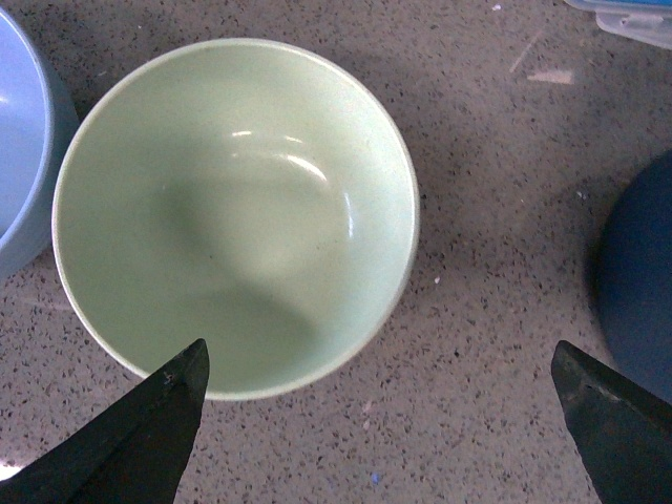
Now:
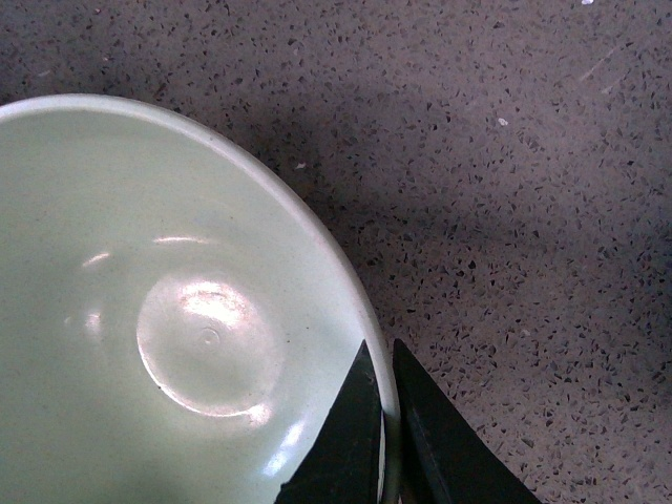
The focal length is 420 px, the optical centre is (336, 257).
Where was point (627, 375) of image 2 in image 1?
[539, 270]
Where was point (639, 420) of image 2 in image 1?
[550, 302]
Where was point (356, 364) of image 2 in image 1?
on the gripper
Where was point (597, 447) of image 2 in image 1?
[521, 324]
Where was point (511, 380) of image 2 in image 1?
[456, 278]
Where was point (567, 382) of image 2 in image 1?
[497, 278]
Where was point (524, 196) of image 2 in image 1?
[458, 146]
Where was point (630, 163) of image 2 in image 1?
[533, 120]
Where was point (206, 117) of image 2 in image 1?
hidden
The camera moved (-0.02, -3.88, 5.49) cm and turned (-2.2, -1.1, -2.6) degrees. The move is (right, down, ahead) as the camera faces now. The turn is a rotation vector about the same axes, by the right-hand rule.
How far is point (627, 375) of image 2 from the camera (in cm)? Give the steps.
Same point in image 1: (539, 270)
Lens distortion: small
Corrected for the turn = (539, 270) rotated by (2.2, 1.1, 2.6) degrees = (548, 263)
Parallax in y = 263 - 375 = -112 px
Pixels from centre = 263 - 257 = 6 px
Depth = (focal length * move down - pixels from centre * move ahead) / parallax = (420 * (-3.88) - 6 * 5.49) / (-112) = (-1629.6 - 32.94) / (-112) = -1662.54 / (-112) = 14.8 cm
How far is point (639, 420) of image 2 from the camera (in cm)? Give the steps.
Same point in image 1: (550, 302)
Lens distortion: small
Corrected for the turn = (550, 302) rotated by (2.2, 1.1, 2.6) degrees = (557, 296)
Parallax in y = 296 - 420 = -124 px
Pixels from centre = 296 - 257 = 39 px
Depth = (focal length * move down - pixels from centre * move ahead) / parallax = (420 * (-3.88) - 39 * 5.49) / (-124) = (-1629.6 - 214.11) / (-124) = -1843.71 / (-124) = 14.9 cm
